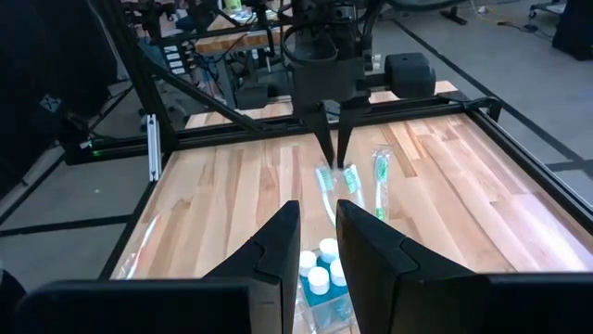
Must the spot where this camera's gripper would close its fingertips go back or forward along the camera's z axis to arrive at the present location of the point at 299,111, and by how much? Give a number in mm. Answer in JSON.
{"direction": "forward", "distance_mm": 178}

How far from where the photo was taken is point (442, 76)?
280.4cm

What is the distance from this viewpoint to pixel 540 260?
0.403 metres

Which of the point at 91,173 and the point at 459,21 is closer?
the point at 91,173

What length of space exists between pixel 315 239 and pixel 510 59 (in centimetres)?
336.8

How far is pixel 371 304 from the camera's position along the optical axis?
7.5cm

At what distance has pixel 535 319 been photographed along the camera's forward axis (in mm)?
35

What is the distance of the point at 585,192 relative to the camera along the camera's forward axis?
152.6cm

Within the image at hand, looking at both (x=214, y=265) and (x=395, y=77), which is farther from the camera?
(x=214, y=265)

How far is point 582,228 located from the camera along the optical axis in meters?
0.432

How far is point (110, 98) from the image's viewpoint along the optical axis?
3402 millimetres

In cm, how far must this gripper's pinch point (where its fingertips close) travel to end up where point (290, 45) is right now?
21.3

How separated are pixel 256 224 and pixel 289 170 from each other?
0.499 ft

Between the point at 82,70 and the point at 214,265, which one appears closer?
the point at 214,265

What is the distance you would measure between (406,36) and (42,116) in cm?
400.8

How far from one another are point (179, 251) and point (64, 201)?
2.098 metres

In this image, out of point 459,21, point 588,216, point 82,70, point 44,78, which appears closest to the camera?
point 588,216

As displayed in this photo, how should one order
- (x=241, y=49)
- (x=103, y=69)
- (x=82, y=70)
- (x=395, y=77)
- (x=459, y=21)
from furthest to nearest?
1. (x=459, y=21)
2. (x=103, y=69)
3. (x=82, y=70)
4. (x=241, y=49)
5. (x=395, y=77)

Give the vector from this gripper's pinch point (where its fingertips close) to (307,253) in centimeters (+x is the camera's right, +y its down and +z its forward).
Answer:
(0.4, 8.6, 24.0)

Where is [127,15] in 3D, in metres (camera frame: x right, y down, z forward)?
(-0.329, -0.292, 0.585)

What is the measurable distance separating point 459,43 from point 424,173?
355.4 cm

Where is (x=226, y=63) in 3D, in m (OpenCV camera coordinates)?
(-0.390, -0.573, 1.715)

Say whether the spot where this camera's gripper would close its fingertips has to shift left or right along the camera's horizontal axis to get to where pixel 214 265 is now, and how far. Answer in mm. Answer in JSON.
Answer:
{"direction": "left", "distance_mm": 136}

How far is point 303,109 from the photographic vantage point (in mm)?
284

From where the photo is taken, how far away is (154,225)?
0.553 meters

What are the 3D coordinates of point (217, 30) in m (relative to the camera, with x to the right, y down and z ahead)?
(-0.433, -0.746, 1.672)

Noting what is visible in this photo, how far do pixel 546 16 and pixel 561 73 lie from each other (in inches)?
65.30
